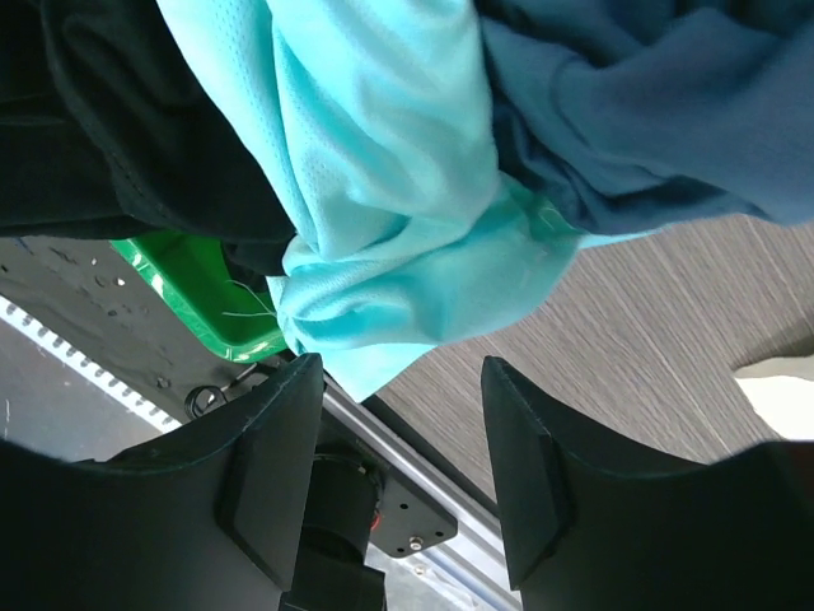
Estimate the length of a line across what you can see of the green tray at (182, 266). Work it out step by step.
Real size: about 3.1 cm
Edge pixels: (178, 315), (226, 269)
Size in pixels = sqrt((226 - 178)^2 + (315 - 269)^2) = 66 px
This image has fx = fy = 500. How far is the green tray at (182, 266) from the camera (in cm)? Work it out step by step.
Depth = focal length * real size / size in pixels = 500 * 3.1 / 66 = 23.5 cm
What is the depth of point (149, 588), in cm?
5.8
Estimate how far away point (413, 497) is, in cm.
36.1
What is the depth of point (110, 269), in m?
0.287
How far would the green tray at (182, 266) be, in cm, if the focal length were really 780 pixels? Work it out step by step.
Depth = focal length * real size / size in pixels = 780 * 3.1 / 66 = 36.6 cm
